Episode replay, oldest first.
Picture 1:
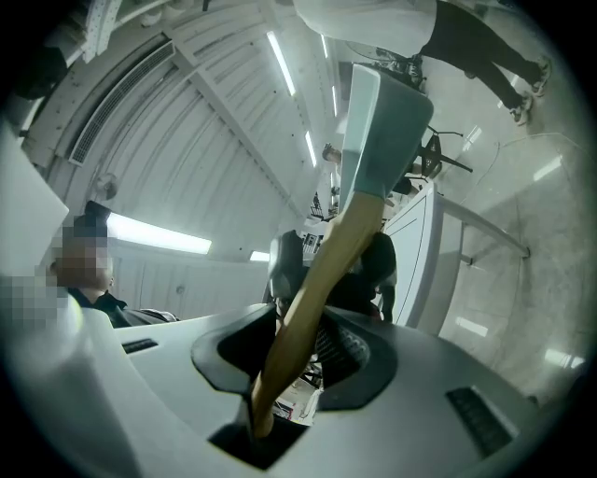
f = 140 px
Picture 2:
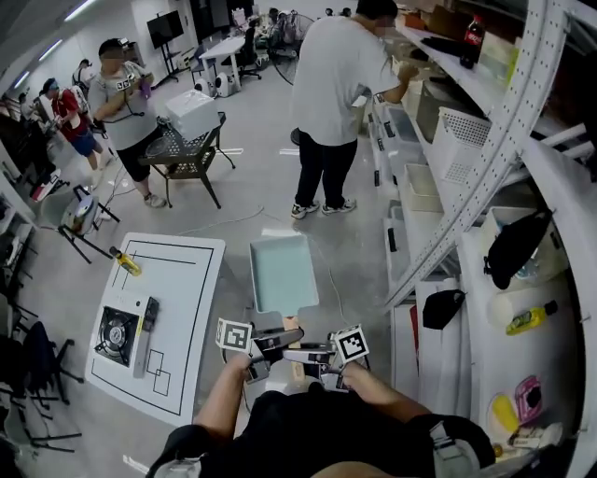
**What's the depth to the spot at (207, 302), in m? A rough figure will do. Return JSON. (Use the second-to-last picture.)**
{"answer_m": 2.4}

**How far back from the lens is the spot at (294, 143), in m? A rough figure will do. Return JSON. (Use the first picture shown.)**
{"answer_m": 3.3}

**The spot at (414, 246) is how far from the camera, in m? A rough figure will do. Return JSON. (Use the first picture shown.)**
{"answer_m": 0.4}

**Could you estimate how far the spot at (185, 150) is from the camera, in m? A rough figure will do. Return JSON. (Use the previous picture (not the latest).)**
{"answer_m": 1.3}

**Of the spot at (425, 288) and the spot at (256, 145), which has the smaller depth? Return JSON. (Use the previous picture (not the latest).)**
{"answer": "spot at (425, 288)"}

